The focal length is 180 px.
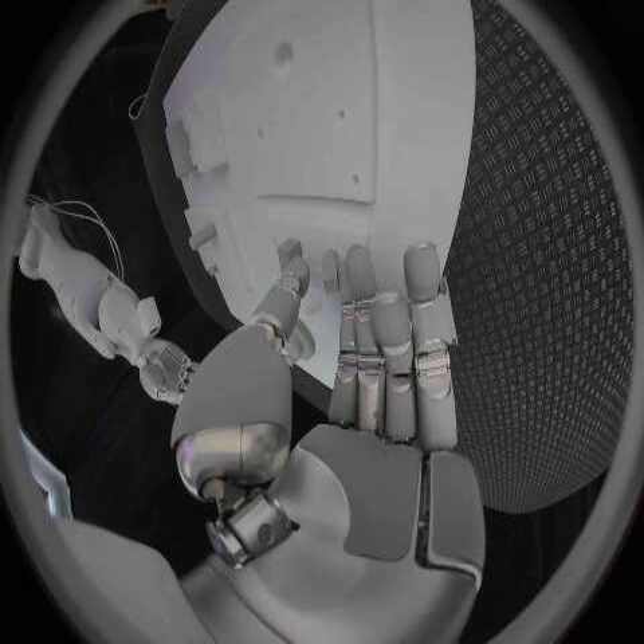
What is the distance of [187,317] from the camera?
1.275m

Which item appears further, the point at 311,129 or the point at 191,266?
the point at 191,266

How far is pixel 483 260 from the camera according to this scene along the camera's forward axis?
84 millimetres

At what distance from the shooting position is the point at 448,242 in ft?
0.290

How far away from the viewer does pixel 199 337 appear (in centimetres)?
115.7

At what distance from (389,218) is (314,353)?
0.179 m

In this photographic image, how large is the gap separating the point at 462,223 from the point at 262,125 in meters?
0.149

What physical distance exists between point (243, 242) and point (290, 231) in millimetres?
97

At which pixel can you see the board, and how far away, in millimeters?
(322, 134), 88 millimeters

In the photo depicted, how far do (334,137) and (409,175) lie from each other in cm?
4.7

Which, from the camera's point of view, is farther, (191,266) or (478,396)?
(191,266)

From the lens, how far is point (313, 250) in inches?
5.55

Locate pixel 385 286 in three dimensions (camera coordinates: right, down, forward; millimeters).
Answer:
(46, -21, 131)

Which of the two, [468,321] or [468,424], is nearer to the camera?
[468,321]

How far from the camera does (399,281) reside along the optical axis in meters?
0.123

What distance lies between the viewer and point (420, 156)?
2.89 inches

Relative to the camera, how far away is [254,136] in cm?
11.1

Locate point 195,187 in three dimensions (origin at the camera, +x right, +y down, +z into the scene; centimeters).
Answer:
(-19.8, -16.6, 20.8)
